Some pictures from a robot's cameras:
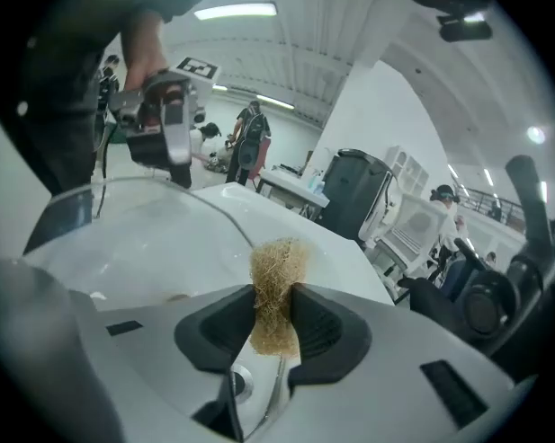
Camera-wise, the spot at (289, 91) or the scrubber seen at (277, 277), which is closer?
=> The scrubber seen at (277, 277).
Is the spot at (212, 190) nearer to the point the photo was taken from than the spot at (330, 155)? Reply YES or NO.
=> YES.
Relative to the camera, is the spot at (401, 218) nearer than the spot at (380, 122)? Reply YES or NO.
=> YES.
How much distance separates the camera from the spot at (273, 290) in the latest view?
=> 93 millimetres.
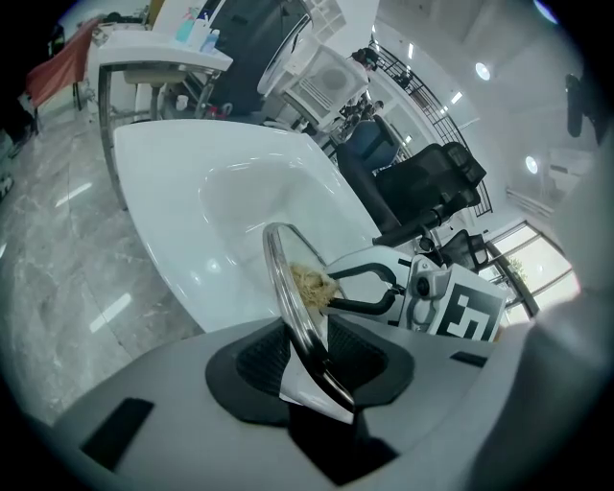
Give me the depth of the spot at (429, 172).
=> 712 millimetres.
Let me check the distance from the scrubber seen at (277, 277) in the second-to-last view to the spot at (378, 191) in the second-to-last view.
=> 1479 millimetres.
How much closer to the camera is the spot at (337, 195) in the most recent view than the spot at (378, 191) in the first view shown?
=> 836 millimetres.
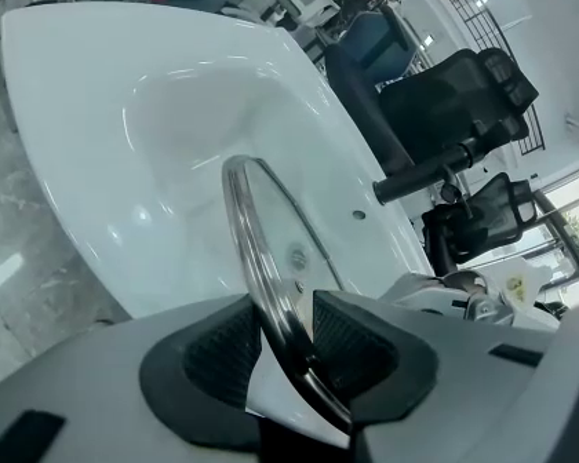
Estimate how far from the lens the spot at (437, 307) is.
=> 166 millimetres.
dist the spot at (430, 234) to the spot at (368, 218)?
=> 961 millimetres.
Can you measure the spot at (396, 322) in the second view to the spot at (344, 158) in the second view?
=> 696 millimetres.
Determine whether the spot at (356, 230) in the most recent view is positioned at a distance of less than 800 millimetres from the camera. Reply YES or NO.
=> YES.
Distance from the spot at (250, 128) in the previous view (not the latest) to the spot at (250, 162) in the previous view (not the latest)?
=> 91 millimetres.
